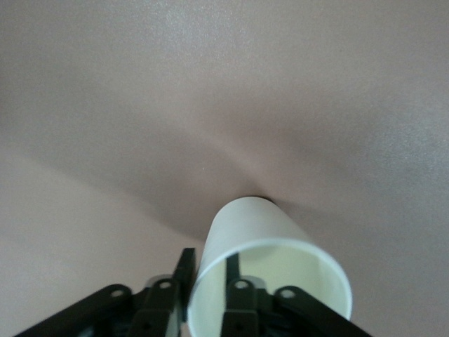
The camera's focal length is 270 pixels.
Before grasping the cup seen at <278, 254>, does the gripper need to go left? no
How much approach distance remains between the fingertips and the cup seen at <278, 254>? 43 mm in the pointing direction.
